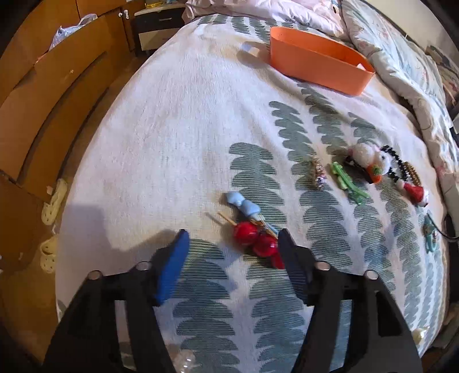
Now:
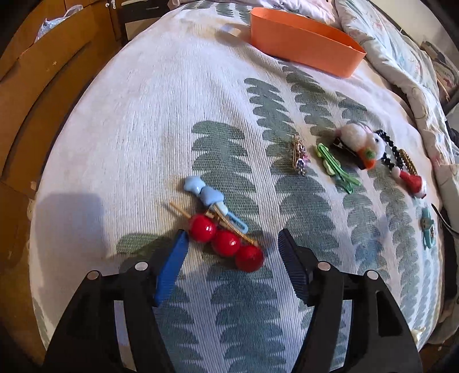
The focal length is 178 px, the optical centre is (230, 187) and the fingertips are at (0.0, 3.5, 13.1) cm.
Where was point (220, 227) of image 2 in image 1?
[261, 233]
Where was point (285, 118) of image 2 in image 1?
[305, 139]
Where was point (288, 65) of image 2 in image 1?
[305, 87]
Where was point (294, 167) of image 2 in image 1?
[314, 184]
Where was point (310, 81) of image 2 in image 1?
[326, 103]
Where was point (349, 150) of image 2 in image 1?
[359, 167]
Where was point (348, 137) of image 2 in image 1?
[359, 156]
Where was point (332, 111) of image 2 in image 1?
[344, 131]
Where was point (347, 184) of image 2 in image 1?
[357, 197]
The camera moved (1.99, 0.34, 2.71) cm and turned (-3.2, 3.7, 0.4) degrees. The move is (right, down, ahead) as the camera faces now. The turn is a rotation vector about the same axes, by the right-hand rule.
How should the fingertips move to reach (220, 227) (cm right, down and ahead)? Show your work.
In image 1: (261, 233)
Lens distortion: too large to triangulate
Depth ≈ 11.4 cm
Right of the camera ≈ -0.7 cm
Down from the camera ≈ 2.7 cm
Offset = (right, down, depth) - fingertips = (-0.7, 2.7, 11.4) - (0.0, 3.5, 13.1) = (-0.7, -0.8, -1.7) cm
Would the fingertips close on that exact spot? maybe
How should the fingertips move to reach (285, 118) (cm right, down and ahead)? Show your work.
In image 1: (305, 139)
Lens distortion: too large to triangulate
Depth ≈ 17.3 cm
Right of the camera ≈ 5.9 cm
Down from the camera ≈ -7.4 cm
Offset = (right, down, depth) - fingertips = (5.9, -7.4, 17.3) - (0.0, 3.5, 13.1) = (5.9, -10.9, 4.2) cm
Would the fingertips close on that exact spot? no
